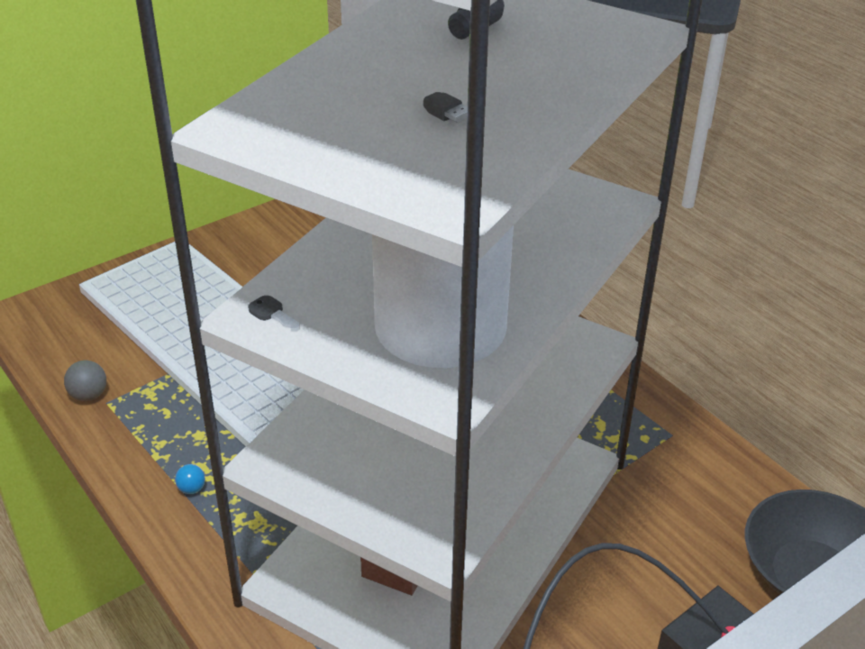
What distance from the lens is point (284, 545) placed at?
964 millimetres

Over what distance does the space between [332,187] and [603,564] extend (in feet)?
1.60

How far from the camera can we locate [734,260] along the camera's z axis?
8.210 feet

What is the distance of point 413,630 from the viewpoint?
0.90 metres

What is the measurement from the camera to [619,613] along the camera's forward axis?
93.2 cm

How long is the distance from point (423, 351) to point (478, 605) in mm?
297

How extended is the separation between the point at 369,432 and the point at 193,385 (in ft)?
1.01

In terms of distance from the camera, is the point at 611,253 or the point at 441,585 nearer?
the point at 441,585

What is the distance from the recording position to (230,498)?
1.02 m

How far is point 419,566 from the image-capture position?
774mm

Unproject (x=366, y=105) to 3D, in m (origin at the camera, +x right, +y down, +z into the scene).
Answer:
(-0.040, -0.132, 0.692)

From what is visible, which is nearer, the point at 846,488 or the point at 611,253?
the point at 611,253

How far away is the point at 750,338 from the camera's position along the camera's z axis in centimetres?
229.8

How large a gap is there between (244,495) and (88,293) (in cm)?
48.2

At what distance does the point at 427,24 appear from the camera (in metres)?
0.78

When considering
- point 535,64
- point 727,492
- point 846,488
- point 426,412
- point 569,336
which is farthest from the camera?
point 846,488

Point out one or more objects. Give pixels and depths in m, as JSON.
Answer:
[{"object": "key", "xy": [270, 311], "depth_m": 0.755}, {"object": "ball", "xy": [190, 479], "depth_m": 1.009}]

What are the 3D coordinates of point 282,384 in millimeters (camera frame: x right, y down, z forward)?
(-146, 58, 1113)
